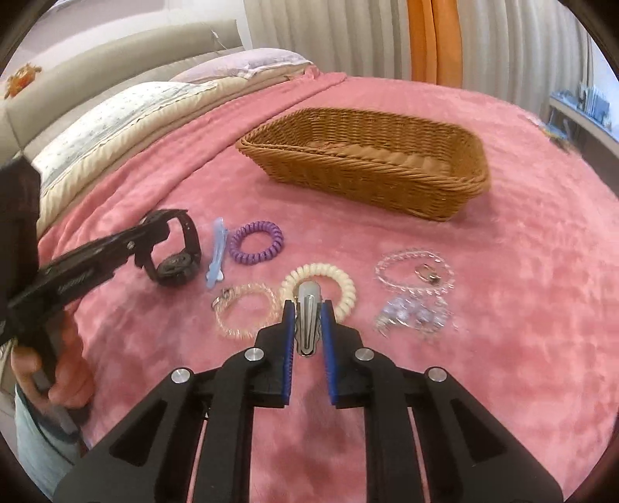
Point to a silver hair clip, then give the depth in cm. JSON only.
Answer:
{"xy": [307, 315], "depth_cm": 11.6}

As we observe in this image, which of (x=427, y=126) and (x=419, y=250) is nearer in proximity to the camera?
(x=419, y=250)

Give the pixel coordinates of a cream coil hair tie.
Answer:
(341, 280)

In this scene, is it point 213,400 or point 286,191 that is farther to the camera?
point 286,191

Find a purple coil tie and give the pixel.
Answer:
(257, 243)

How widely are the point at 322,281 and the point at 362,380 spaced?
0.116 m

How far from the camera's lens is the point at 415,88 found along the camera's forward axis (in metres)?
0.779

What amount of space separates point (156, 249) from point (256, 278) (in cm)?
14.6

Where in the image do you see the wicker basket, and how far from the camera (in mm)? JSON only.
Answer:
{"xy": [363, 181], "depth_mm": 216}

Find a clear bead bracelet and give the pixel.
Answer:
(409, 271)

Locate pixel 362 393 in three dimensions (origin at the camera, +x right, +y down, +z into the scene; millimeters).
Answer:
(17, 46, 66)

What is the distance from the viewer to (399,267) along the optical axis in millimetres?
184

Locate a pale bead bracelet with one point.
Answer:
(240, 313)

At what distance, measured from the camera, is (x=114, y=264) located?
12.3cm

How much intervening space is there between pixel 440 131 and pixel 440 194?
17.1 centimetres

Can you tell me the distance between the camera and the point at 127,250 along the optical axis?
138 millimetres

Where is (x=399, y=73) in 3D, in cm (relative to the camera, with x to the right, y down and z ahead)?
(71.5, -139.3, 138.1)

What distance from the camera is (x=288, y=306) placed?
0.382 ft

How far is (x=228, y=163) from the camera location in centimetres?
37.0

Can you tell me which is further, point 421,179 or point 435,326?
point 421,179

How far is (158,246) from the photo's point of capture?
246 millimetres

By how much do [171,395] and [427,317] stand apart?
0.157 m

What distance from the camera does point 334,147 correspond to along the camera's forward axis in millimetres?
339
